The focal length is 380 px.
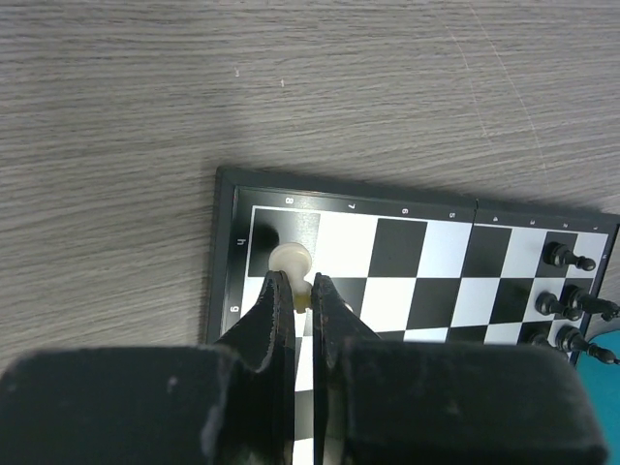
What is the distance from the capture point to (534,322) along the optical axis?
258 millimetres

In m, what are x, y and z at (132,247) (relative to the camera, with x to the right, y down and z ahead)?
(-0.078, 0.006, 0.166)

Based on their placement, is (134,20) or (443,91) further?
(443,91)

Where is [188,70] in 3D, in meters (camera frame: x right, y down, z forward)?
(-0.051, -0.068, 0.157)

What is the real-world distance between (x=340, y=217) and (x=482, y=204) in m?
0.091

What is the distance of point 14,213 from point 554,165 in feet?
0.985

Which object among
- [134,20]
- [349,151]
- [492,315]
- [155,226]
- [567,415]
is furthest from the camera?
[492,315]

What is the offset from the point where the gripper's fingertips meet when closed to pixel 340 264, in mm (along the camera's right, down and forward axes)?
(18, -3, 40)

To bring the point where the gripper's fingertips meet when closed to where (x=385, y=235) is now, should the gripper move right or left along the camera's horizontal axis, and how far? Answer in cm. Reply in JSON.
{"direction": "right", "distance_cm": 4.1}

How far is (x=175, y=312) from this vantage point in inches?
7.11

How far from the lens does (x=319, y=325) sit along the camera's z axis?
0.092 metres

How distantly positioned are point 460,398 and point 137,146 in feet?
0.523

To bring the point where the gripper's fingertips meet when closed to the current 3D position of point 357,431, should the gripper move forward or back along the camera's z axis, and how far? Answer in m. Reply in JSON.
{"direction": "back", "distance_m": 0.112}

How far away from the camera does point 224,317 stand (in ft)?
0.568

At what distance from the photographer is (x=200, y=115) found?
16.3cm

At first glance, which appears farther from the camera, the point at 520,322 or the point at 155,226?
the point at 520,322

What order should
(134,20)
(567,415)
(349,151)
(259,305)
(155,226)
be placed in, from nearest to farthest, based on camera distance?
1. (567,415)
2. (259,305)
3. (134,20)
4. (155,226)
5. (349,151)

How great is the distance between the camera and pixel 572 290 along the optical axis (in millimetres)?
266

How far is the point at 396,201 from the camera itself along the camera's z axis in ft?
0.633

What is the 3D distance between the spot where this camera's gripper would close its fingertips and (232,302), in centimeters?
4.2

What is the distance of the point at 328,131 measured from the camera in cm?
18.6

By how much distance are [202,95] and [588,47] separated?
0.240 meters

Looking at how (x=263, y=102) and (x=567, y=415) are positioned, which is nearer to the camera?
(x=567, y=415)

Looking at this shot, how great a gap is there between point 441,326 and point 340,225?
0.318 feet

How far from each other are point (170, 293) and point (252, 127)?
0.281 feet

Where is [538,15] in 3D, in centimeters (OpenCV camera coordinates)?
(13.0, -12.6, 21.6)

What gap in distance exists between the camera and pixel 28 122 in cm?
14.1
